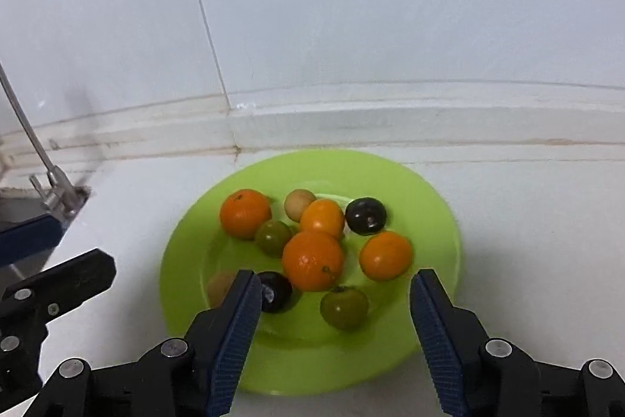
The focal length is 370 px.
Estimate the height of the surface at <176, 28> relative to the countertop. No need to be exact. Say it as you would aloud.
Fourteen centimetres
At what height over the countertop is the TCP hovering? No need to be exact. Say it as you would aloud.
Eleven centimetres
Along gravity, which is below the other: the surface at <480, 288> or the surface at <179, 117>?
The surface at <480, 288>
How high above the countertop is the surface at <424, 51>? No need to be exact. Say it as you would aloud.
Nine centimetres
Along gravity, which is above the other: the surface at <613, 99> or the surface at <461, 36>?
The surface at <461, 36>
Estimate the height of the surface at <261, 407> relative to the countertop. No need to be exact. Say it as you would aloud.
Zero centimetres
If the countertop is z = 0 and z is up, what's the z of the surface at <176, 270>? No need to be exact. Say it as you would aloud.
Two centimetres
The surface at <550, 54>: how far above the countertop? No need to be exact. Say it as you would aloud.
Nine centimetres
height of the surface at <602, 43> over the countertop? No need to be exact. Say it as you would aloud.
Eleven centimetres
